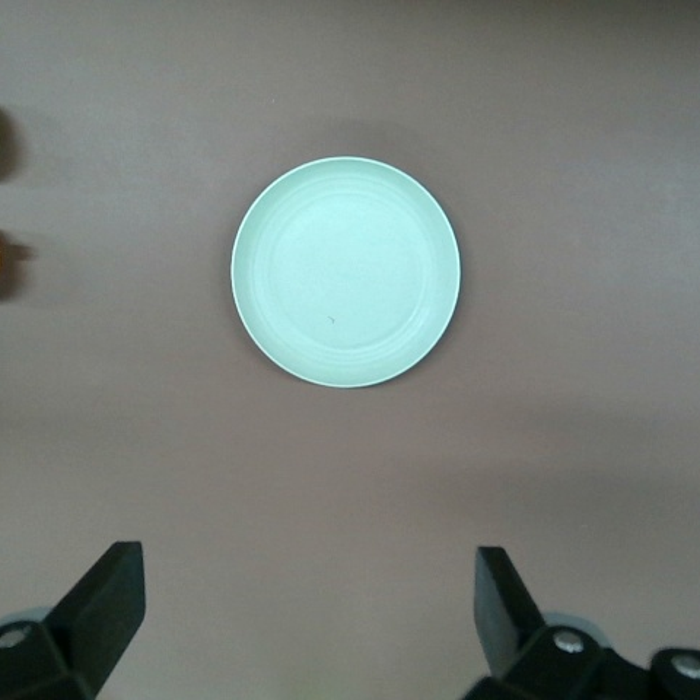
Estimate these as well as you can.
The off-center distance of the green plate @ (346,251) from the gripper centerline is 9 mm to the right.
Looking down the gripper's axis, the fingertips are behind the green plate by 427 mm.
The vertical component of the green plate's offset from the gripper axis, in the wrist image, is 114 mm up.
